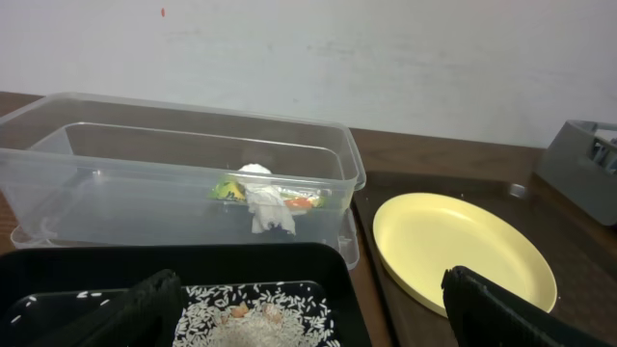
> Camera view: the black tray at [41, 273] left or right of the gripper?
left
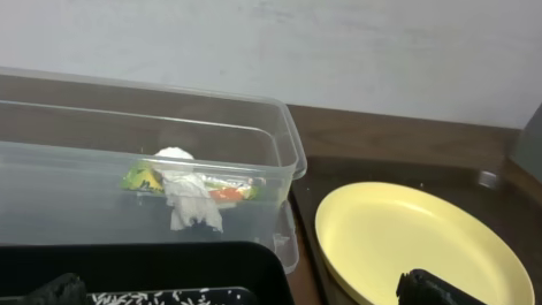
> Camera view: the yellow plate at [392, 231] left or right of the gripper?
right
